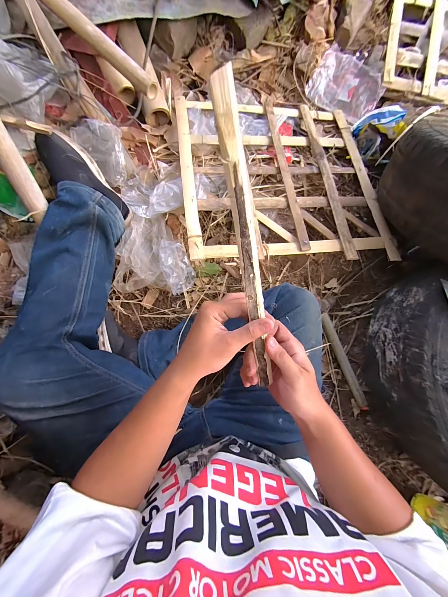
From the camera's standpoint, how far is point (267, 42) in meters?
0.724

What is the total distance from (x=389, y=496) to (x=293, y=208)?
1.808 ft

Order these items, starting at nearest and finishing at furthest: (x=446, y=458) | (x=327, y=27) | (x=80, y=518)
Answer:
(x=80, y=518)
(x=446, y=458)
(x=327, y=27)

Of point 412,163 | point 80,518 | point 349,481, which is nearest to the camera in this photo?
point 80,518

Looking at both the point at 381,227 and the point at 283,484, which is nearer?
the point at 283,484

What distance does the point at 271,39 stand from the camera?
2.369 ft

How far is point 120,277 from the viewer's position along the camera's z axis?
1.878 feet

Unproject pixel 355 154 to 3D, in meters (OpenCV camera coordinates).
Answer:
(0.382, -0.416, 0.657)

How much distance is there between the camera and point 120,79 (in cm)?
61.1

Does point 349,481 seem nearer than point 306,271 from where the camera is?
Yes

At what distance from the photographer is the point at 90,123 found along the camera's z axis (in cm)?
56.4

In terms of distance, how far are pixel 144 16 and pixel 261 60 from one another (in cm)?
35.7

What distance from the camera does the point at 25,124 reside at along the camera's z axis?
0.492 meters

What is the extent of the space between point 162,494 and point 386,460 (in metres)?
0.605

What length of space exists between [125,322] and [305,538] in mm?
534

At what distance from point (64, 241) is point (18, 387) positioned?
0.291 metres

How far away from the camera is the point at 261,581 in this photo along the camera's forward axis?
0.183m

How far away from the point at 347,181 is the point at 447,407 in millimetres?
628

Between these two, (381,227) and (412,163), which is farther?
(381,227)

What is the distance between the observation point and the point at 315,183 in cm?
67.6

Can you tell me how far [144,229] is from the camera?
0.599 metres

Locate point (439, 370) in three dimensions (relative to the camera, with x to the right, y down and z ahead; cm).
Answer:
(39.5, 13.2, 41.7)

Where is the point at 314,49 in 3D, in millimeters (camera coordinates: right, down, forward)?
(276, -759, 691)
